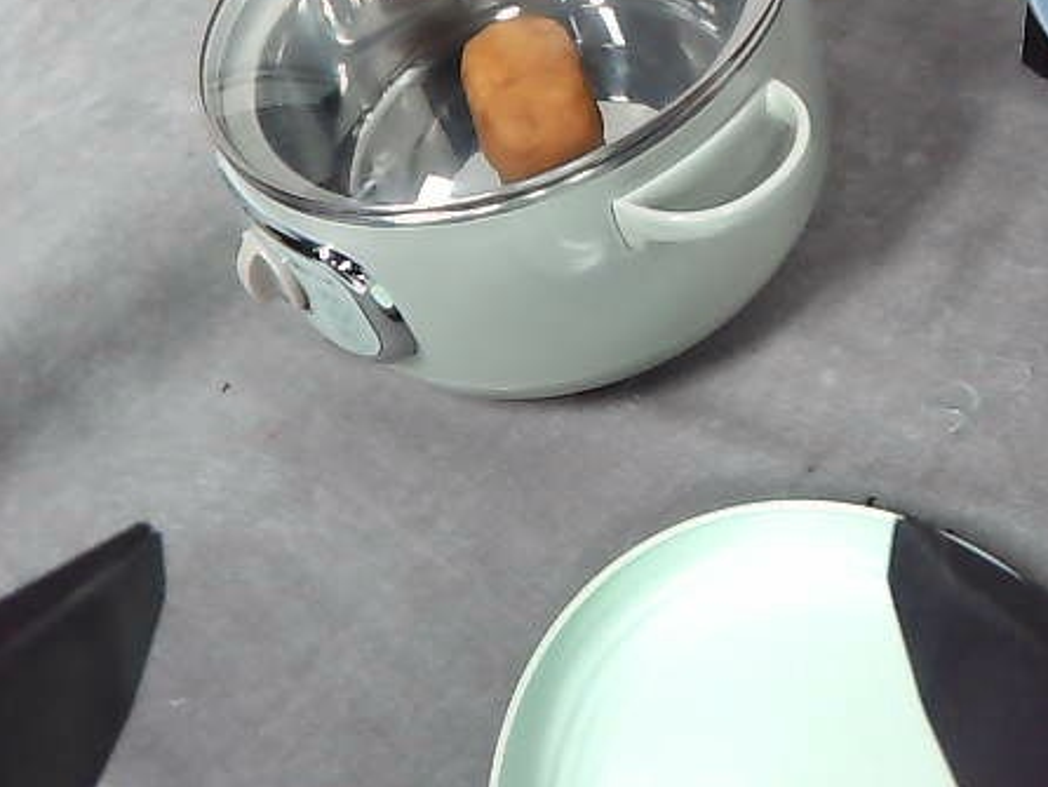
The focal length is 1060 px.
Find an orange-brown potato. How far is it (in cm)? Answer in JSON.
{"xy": [529, 92], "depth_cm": 42.7}
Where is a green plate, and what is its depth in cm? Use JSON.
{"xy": [746, 703], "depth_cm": 35.5}
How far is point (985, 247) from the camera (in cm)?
43.7
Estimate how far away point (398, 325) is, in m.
0.398
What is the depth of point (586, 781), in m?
0.355
